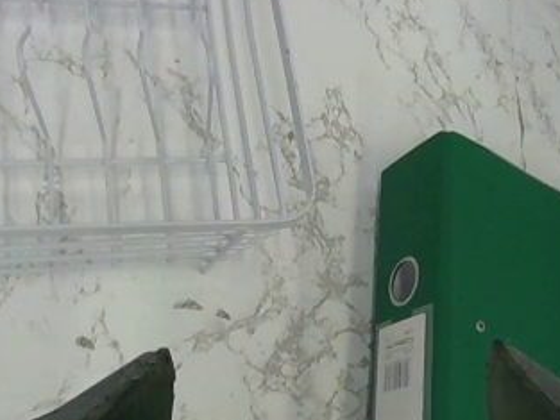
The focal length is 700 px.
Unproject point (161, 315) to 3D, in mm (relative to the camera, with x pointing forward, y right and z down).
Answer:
(410, -68, 62)

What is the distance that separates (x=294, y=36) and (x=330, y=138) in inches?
3.28

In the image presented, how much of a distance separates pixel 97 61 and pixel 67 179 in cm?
8.6

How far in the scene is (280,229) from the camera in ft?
1.48

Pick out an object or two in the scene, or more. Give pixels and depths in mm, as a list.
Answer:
- green binder (559, 313): 415 mm

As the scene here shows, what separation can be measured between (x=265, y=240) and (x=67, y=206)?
12.0cm

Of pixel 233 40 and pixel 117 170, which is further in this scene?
pixel 233 40

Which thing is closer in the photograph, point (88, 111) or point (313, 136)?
point (88, 111)

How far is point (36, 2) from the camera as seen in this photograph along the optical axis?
1.554ft

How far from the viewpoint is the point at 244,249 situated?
43.9cm

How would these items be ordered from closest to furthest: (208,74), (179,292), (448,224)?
1. (448,224)
2. (179,292)
3. (208,74)

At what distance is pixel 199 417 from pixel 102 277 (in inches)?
3.83

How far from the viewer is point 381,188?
0.47 metres

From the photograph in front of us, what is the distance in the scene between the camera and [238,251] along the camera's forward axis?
17.23 inches

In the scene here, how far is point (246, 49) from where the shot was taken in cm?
50.2

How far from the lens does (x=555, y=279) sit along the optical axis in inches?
16.66

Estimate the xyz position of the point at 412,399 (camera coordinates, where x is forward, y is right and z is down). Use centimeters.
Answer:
(36.5, 7.1, 10.2)

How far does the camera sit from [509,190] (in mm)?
426
